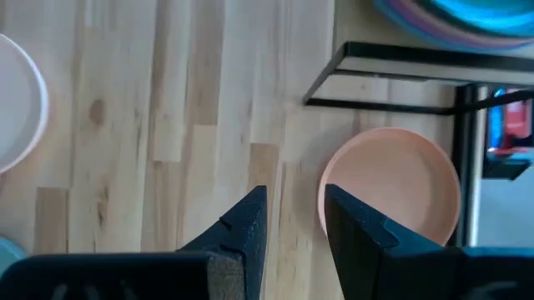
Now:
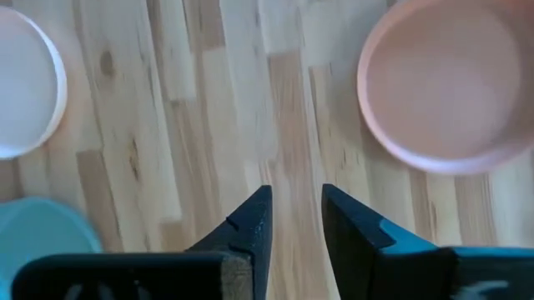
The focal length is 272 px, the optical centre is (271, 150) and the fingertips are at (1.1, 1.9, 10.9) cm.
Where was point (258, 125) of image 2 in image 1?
[230, 199]
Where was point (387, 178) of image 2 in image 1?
[326, 265]
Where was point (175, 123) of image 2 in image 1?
[153, 181]
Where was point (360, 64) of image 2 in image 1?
[327, 168]
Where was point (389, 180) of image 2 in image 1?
[327, 267]
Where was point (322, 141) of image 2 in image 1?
[282, 223]
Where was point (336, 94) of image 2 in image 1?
[301, 187]
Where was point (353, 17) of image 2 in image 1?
[324, 134]
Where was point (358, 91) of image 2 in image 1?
[319, 187]
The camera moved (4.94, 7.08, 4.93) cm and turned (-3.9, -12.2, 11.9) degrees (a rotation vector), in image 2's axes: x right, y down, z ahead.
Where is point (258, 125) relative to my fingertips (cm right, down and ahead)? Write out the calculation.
In image 1: (230, 199)
Lens distortion: small
Corrected for the turn = (230, 199) rotated by (3.9, 12.2, -11.9) degrees = (297, 181)
Parallax in y = 181 − 125 = 56 px
Pixels from centre = 181 − 150 = 31 px
Depth = (focal length × move down − pixels from centre × move ahead) ÷ parallax = (272 × 7.08 − 31 × 4.93) ÷ 56 = (1925.76 − 152.83) ÷ 56 = 1772.93 ÷ 56 = 31.7 cm
Right of the camera = (x − centre x) × depth ÷ focal length = (258 − 271) × 31.7 ÷ 272 = -1.5 cm
Down from the camera = (y − centre y) × depth ÷ focal length = (125 − 150) × 31.7 ÷ 272 = -2.9 cm
Offset = (right, down, depth) − fingertips = (-1.5, -2.9, 31.7) − (1.1, 1.9, 10.9) = (-2.6, -4.8, 20.8) cm
Between the fingers? no
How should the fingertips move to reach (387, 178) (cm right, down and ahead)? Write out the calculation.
In image 1: (326, 265)
Lens distortion: small
Corrected for the turn = (326, 265) rotated by (3.9, 12.2, -11.9) degrees = (410, 231)
Parallax in y = 231 − 178 = 53 px
Pixels from centre = 231 − 150 = 81 px
Depth = (focal length × move down − pixels from centre × move ahead) ÷ parallax = (272 × 7.08 − 81 × 4.93) ÷ 53 = (1925.76 − 399.33) ÷ 53 = 1526.43 ÷ 53 = 28.8 cm
Right of the camera = (x − centre x) × depth ÷ focal length = (387 − 271) × 28.8 ÷ 272 = 12.3 cm
Down from the camera = (y − centre y) × depth ÷ focal length = (178 − 150) × 28.8 ÷ 272 = 3.0 cm
Offset = (right, down, depth) − fingertips = (12.3, 3.0, 28.8) − (1.1, 1.9, 10.9) = (11.2, 1.1, 17.9) cm
Between the fingers? no
